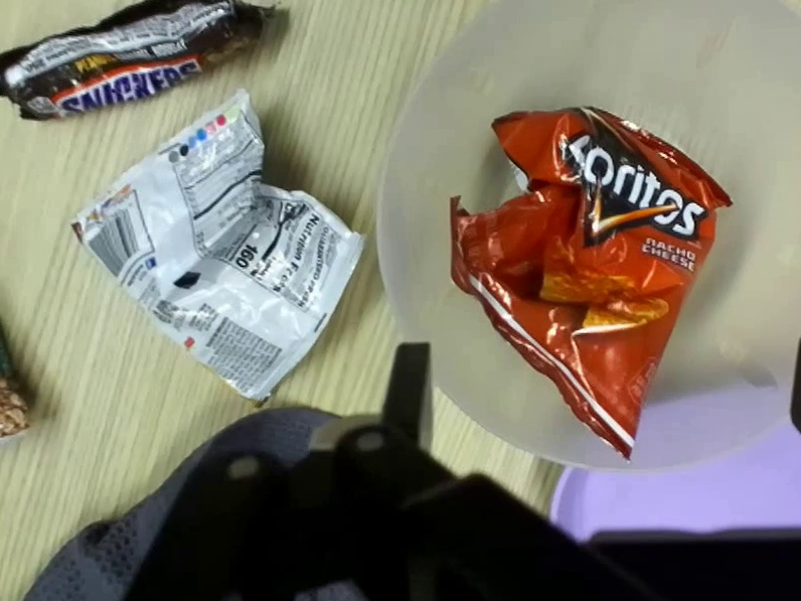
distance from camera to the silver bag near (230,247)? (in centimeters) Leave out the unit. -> 34.9
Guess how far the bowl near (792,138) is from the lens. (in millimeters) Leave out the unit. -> 335
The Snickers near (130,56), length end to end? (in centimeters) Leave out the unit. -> 12.8
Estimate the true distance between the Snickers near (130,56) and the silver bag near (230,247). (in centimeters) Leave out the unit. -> 10.1
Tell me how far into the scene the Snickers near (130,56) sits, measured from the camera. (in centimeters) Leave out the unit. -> 34.7
